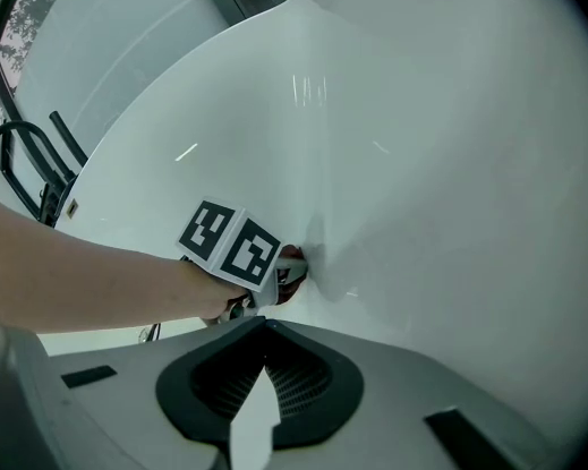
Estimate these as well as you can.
Pixel (161,210) appears at a camera distance of 27.3 centimetres.
Between pixel (196,121) and pixel (163,293), the one that comes first in depth is pixel (163,293).
Between pixel (304,338) and pixel (206,151), the greater distance from the camera belongs to pixel (206,151).
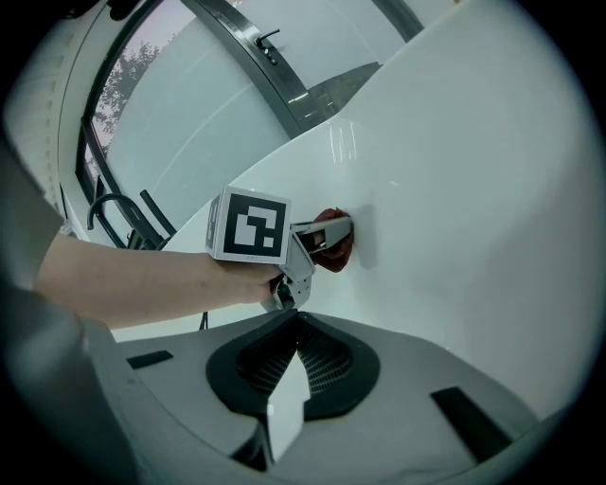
Pixel (232,286) appears at a camera distance of 13.7 centimetres.
Between pixel (277,127) and pixel (334,178), the one that comes first in depth is pixel (334,178).
Between pixel (318,153) and pixel (250,137), the greater distance from the camera belongs to pixel (250,137).
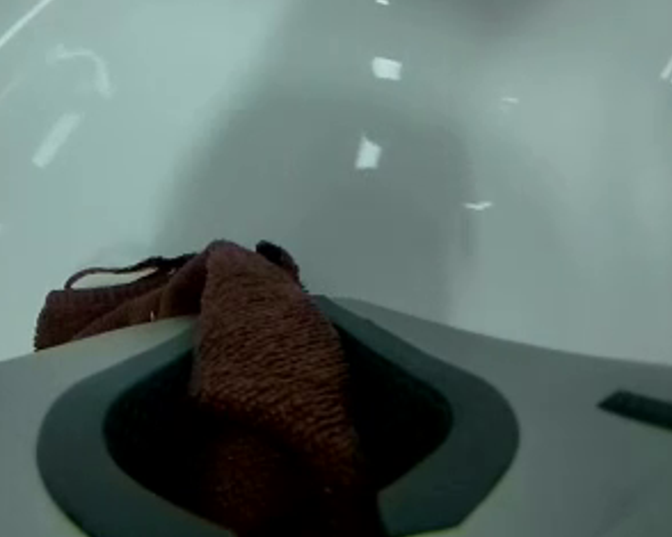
Pixel (229,391) appears at a camera distance of 7.7 centimetres.
Between pixel (428,378) and pixel (385,14), the one that comes first in depth is pixel (428,378).
Between pixel (337,49) and pixel (318,419), the greater distance from the camera belongs to pixel (337,49).
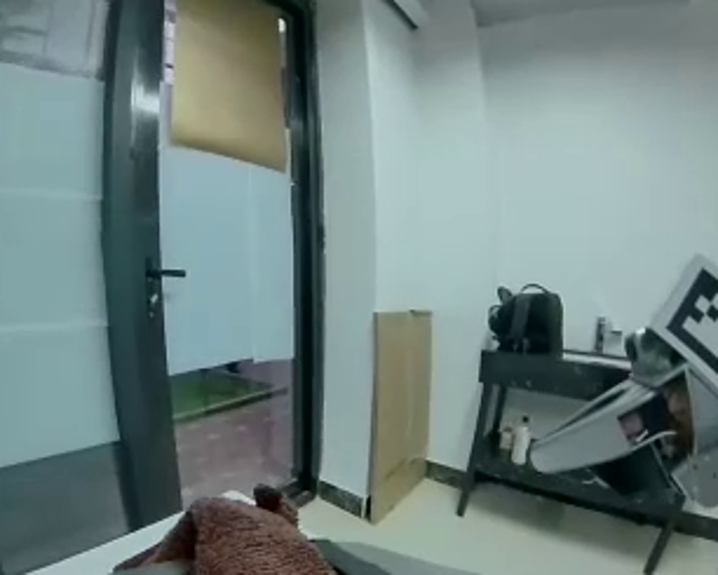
Pixel (515,245) appears at a camera distance of 186.3 centimetres.
Between pixel (397,235) and pixel (57,83), the one that comes first in depth is pixel (57,83).
Between pixel (303,308) and pixel (254,449), the greater distance from the camera belongs to pixel (303,308).
